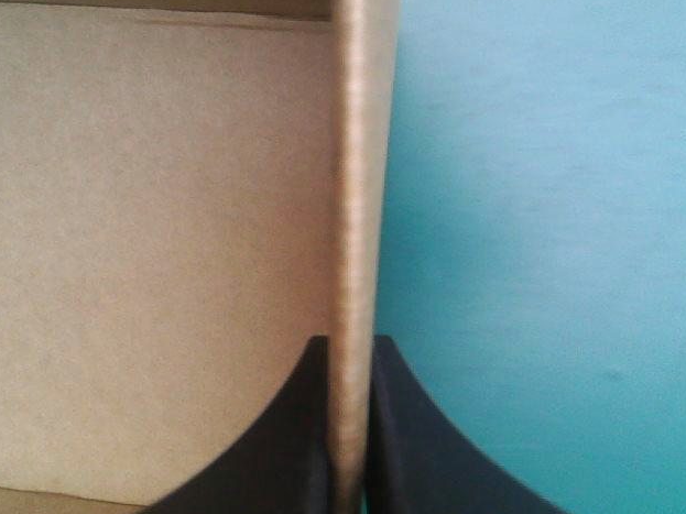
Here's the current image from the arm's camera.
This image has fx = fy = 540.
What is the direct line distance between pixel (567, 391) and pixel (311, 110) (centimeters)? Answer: 13
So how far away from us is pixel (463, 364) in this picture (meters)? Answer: 0.20
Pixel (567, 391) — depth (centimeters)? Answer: 20
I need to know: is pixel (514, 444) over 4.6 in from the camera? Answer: yes
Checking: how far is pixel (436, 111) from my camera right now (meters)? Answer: 0.18
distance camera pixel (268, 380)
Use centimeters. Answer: 20
